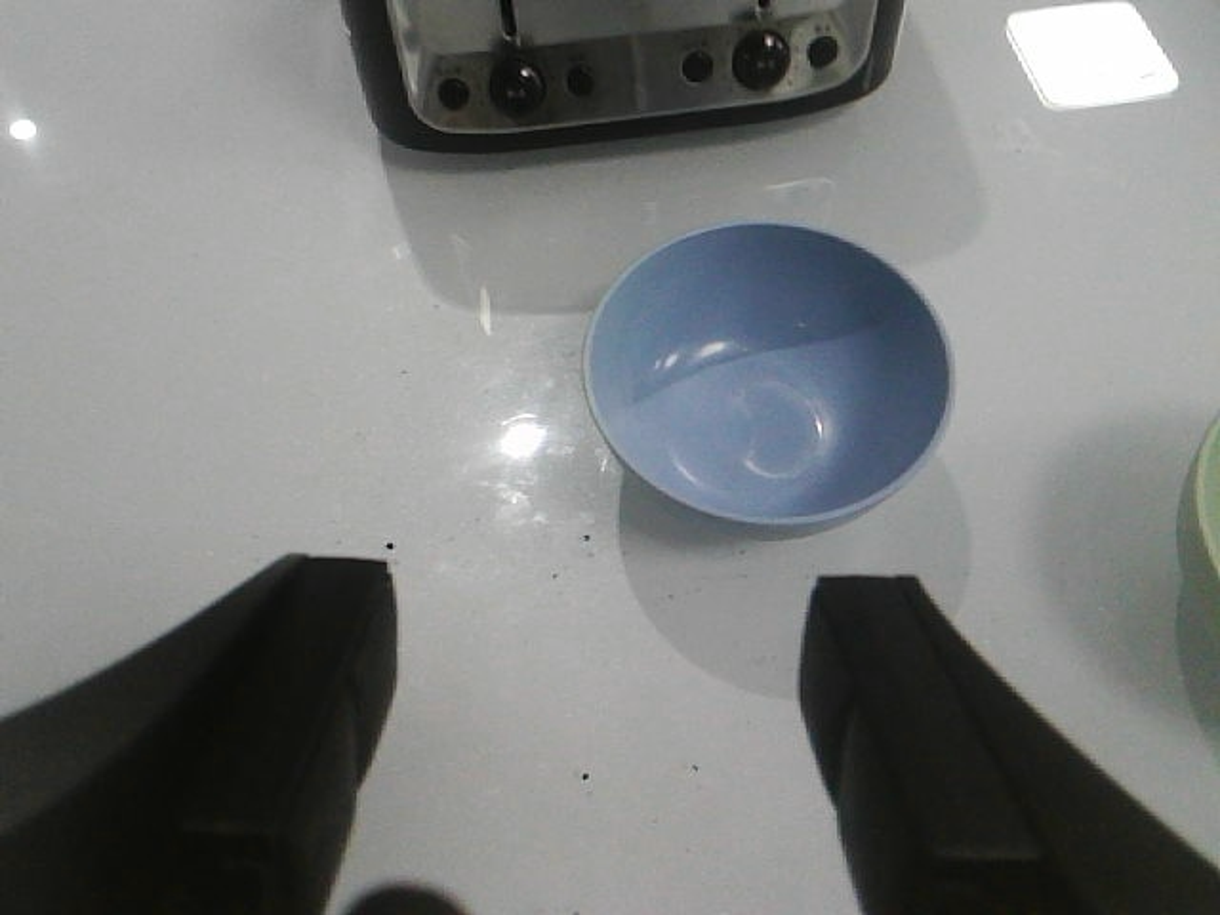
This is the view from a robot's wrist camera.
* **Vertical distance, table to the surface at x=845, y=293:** 1.5 inches
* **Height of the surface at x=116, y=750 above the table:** 10.5 inches
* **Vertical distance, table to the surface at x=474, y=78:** 2.0 inches
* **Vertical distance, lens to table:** 13.4 inches
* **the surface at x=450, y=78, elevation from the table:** 2.1 inches
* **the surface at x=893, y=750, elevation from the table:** 10.0 inches
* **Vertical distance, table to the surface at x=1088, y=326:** 0.0 inches
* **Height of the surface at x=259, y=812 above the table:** 10.2 inches
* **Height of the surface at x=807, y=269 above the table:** 1.6 inches
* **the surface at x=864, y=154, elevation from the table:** 0.0 inches
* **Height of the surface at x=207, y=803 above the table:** 10.2 inches
